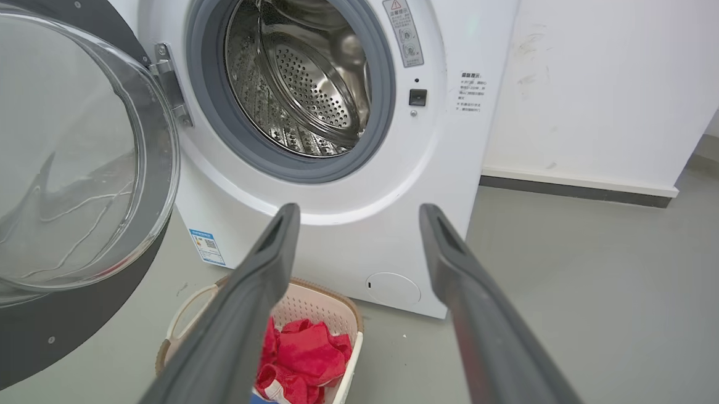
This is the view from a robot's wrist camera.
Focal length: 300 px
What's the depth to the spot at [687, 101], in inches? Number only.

31.0

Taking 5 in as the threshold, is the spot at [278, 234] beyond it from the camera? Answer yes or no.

No

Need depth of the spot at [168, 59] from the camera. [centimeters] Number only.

47.6

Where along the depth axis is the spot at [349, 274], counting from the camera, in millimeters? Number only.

636

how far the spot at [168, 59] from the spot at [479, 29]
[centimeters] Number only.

46.9

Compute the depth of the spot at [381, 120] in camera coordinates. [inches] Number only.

17.1

